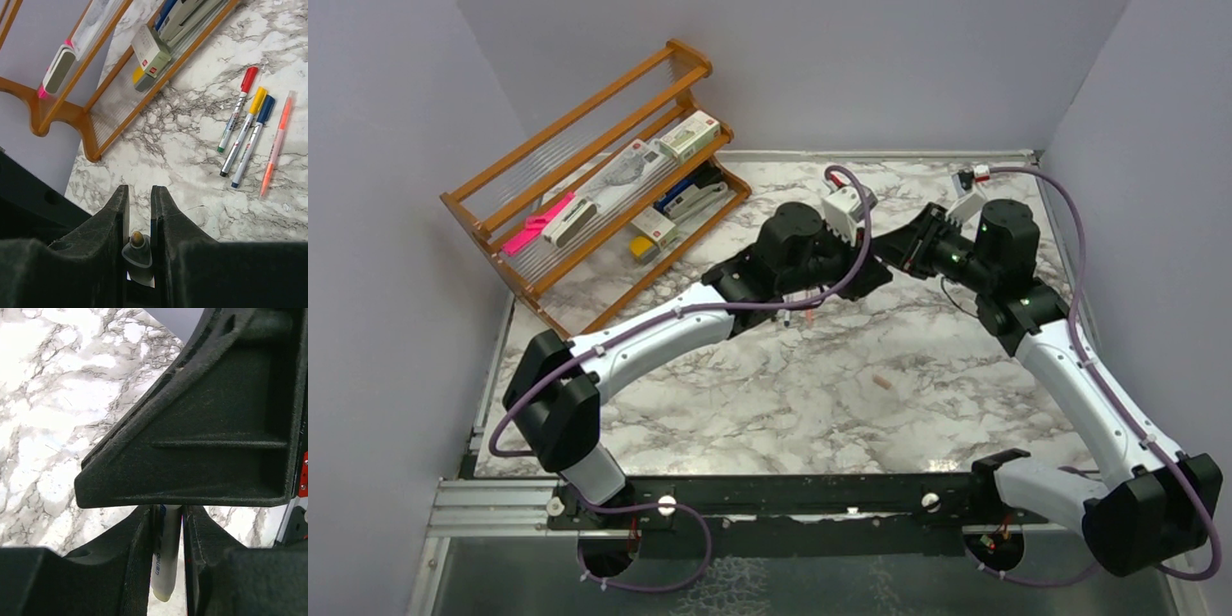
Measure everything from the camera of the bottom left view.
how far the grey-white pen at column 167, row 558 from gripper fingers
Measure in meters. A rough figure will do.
The fingertips are 0.03 meters from the grey-white pen at column 167, row 558.
